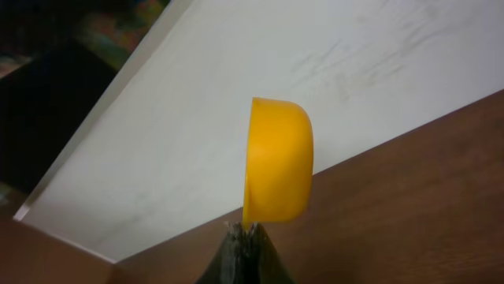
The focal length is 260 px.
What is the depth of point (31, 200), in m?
0.785
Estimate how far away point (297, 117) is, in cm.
10.4
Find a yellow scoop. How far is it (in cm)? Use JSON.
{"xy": [280, 137], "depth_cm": 9.7}
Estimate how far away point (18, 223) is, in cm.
85.2
